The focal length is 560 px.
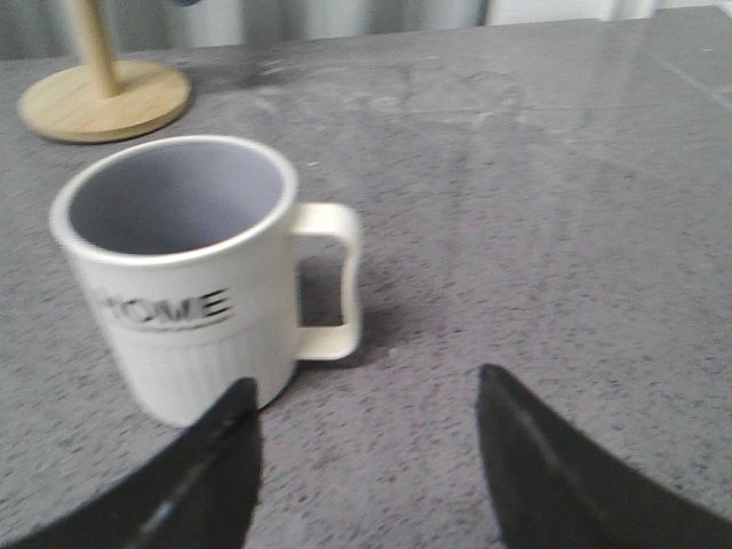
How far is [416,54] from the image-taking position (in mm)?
538

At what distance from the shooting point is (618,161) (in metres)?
0.381

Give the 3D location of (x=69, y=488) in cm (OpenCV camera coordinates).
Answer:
(-10.8, 8.1, 20.3)

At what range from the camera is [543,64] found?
0.515 m

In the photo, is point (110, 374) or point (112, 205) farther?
point (110, 374)

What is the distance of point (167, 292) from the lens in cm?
16.7

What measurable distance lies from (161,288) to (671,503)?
0.460ft

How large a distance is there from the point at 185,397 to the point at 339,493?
0.218ft

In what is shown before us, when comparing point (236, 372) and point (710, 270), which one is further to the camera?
point (710, 270)

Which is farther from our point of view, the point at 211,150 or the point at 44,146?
the point at 44,146

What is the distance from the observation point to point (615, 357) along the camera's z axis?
24.9 cm

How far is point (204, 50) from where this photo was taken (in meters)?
0.546

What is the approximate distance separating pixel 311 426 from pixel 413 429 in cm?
4.0

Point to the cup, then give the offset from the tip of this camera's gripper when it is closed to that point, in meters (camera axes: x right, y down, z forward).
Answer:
[189, 276], offset (-0.054, -0.028, 0.047)

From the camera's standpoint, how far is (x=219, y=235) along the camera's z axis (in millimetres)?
238

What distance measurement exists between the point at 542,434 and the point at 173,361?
142mm

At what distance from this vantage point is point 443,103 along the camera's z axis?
1.494 ft

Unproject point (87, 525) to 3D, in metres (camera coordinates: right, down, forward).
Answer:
(-0.033, 0.031, 0.066)
